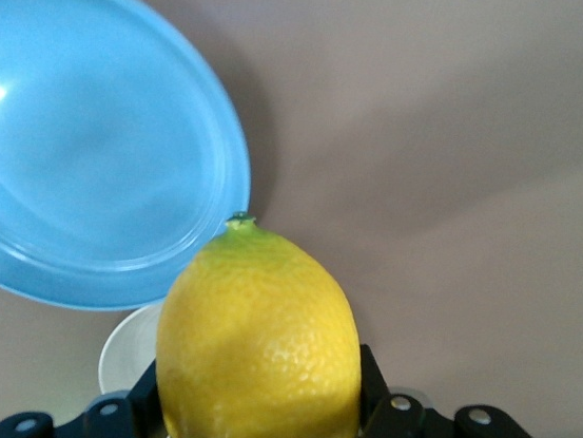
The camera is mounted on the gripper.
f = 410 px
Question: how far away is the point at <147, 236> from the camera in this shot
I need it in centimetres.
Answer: 26.3cm

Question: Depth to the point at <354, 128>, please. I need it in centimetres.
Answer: 22.9cm

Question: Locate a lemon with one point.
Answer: <259, 346>

